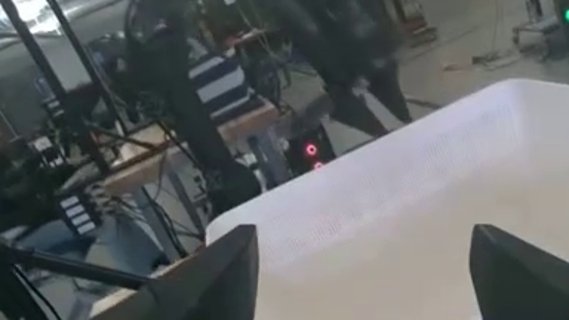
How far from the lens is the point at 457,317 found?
512 millimetres

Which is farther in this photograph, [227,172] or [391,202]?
[227,172]

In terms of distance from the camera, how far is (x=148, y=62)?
28.32 inches

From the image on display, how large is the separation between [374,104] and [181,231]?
1.742 m

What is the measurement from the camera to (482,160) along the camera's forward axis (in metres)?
0.505

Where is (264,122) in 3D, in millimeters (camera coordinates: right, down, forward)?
(-79, -163, 2081)

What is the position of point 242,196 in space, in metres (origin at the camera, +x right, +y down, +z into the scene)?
(-0.067, 0.060, 0.794)

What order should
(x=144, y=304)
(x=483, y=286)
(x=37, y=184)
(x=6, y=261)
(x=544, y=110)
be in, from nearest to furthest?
(x=144, y=304), (x=483, y=286), (x=544, y=110), (x=6, y=261), (x=37, y=184)

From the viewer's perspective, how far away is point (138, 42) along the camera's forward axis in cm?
71.2

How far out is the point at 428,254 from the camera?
539mm

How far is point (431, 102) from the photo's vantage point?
3.402 metres

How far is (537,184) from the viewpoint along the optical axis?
0.505 m

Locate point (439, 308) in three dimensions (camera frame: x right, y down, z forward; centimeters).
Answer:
(18.0, 17.2, 53.5)

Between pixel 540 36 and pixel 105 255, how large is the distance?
10.814 ft

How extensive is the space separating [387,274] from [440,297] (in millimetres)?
71

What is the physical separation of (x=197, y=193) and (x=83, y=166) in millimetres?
495

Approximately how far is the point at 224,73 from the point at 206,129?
4.998 feet

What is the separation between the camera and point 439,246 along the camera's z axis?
537 mm

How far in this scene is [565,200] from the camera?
1.585ft

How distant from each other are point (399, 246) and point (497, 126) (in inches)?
6.76

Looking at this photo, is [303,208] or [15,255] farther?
[15,255]

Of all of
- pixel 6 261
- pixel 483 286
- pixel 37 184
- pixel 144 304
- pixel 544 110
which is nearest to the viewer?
pixel 144 304

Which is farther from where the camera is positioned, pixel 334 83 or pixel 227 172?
pixel 227 172
